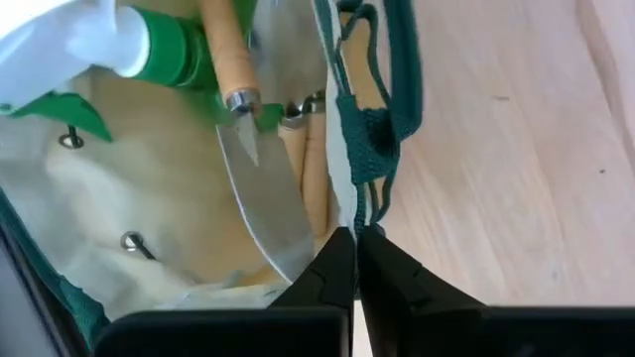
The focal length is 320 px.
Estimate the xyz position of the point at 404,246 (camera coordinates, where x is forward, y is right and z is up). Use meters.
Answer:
(0.247, 0.065, -0.050)

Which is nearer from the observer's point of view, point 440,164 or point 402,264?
point 402,264

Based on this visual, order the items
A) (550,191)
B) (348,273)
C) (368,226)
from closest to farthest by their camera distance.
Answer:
(348,273), (368,226), (550,191)

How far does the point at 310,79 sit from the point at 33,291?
1.105ft

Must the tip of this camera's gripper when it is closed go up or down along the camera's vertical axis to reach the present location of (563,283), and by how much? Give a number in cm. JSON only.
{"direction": "down", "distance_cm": 5.4}

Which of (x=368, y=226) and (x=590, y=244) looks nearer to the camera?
(x=368, y=226)

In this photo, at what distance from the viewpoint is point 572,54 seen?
0.20m

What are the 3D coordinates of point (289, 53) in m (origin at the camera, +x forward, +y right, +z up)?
(0.192, -0.019, 0.077)

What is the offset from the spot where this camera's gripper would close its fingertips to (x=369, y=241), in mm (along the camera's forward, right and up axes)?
(-18, 4, 2)

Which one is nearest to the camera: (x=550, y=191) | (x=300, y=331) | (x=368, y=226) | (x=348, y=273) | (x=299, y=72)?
(x=300, y=331)

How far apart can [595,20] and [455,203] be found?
141 mm

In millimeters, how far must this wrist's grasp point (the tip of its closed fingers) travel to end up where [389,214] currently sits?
142

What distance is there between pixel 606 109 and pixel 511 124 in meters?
0.06

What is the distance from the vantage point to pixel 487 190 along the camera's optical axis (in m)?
0.23

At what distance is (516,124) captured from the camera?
21.6cm

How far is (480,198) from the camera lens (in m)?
0.23

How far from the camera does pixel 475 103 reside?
0.22m

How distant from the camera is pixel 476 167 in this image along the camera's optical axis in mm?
226

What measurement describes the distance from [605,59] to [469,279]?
0.17 meters

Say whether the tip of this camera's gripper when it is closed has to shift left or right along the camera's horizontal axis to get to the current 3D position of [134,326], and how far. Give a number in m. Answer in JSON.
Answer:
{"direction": "left", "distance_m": 0.031}

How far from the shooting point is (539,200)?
0.22 meters

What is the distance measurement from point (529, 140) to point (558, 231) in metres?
0.07

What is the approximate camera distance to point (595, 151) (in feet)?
0.69

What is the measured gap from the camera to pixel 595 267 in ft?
0.73

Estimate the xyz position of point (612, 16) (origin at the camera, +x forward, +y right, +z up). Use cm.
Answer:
(19.5, 17.8, 10.1)
